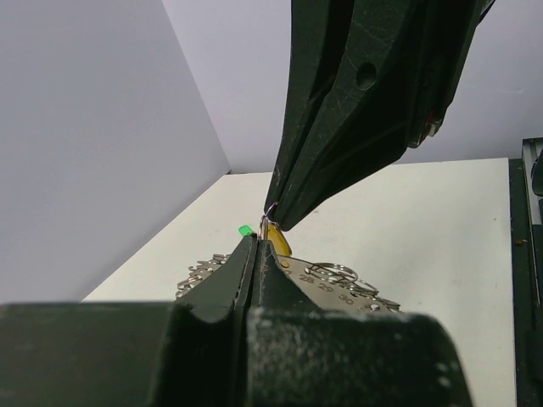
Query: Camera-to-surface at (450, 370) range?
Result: 3.0 cm.
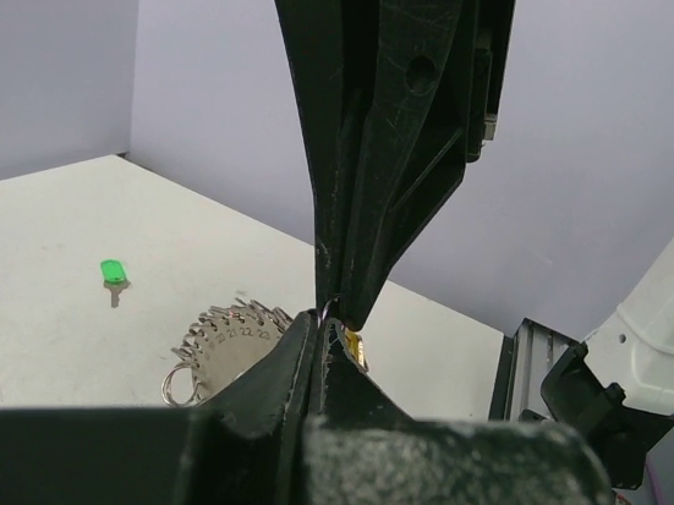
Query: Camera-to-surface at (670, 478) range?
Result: 50.8 cm.
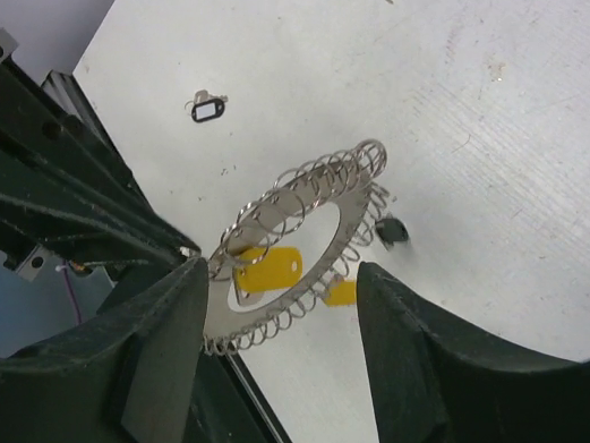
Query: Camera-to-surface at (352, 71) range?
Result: 41.6 cm.
